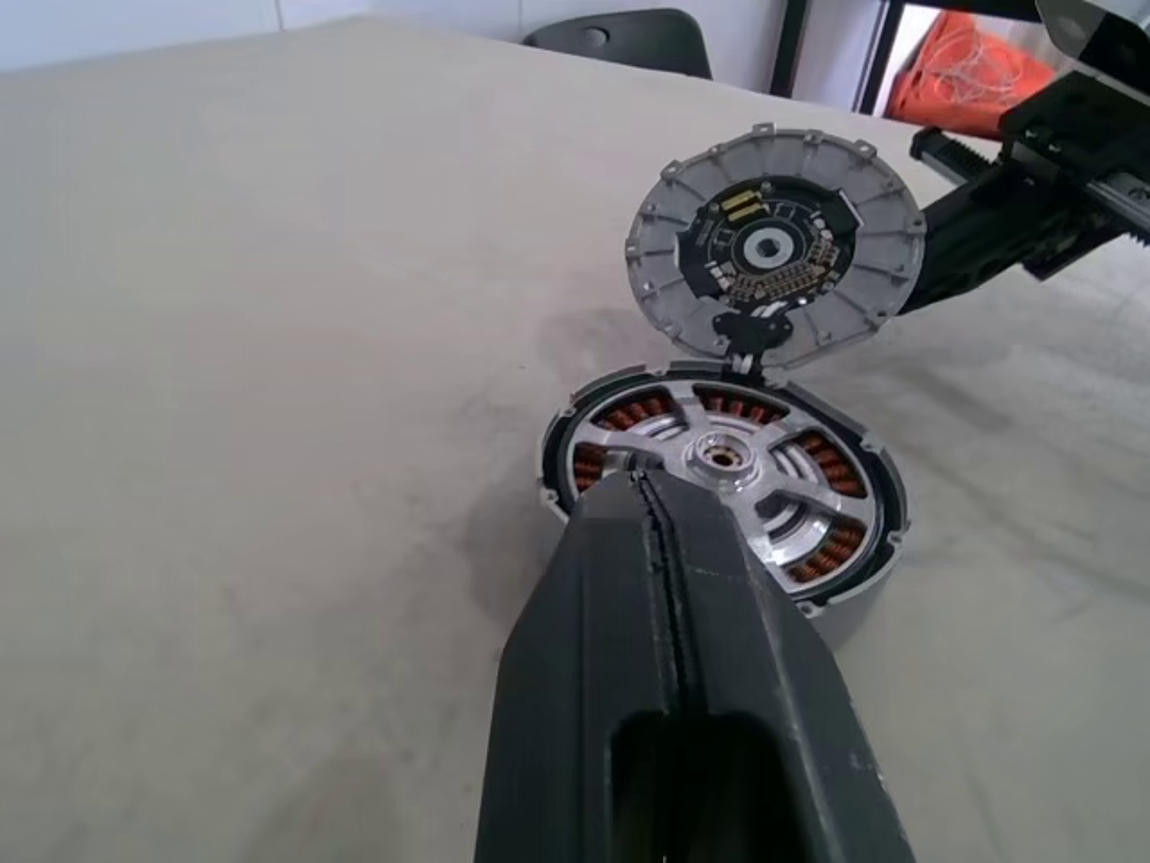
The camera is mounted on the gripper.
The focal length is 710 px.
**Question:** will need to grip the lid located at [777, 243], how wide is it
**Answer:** 88 mm.

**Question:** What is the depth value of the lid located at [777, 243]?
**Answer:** 224 mm.

